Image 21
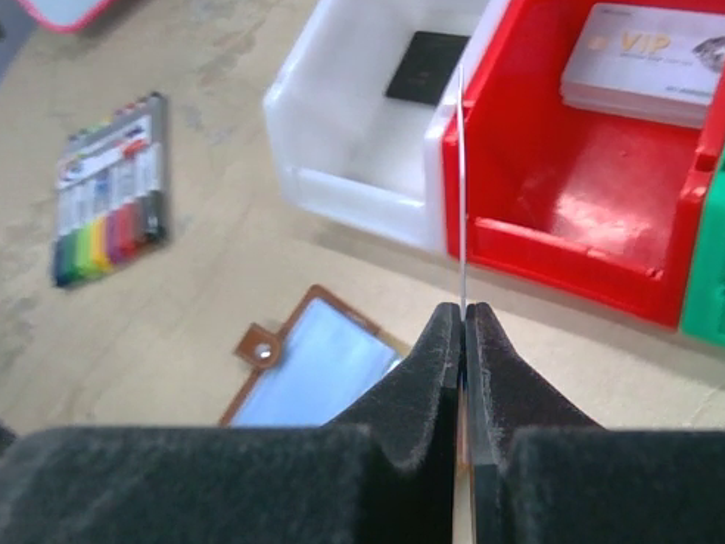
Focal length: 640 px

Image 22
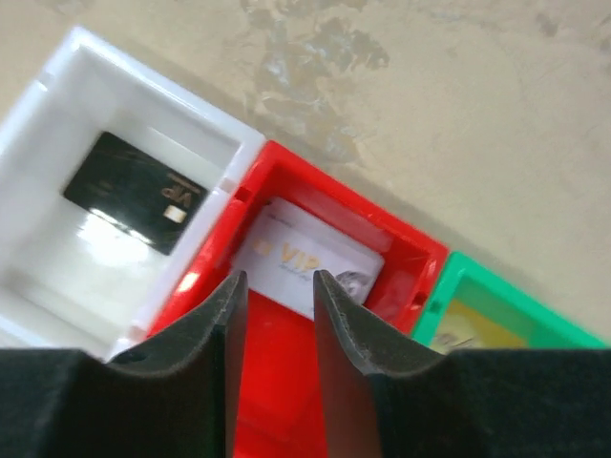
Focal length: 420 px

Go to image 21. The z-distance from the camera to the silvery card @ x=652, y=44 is 31.6 cm.
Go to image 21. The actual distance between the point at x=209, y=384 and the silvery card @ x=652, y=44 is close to 32.7 cm.
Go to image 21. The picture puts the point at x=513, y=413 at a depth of 8.2 cm.
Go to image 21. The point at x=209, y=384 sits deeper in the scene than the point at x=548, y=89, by 8.3 cm.
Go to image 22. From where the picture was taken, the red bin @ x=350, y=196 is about 23.0 cm away.
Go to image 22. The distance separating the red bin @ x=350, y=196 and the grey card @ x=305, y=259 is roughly 6.3 cm.
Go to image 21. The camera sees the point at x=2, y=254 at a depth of 57.9 cm.
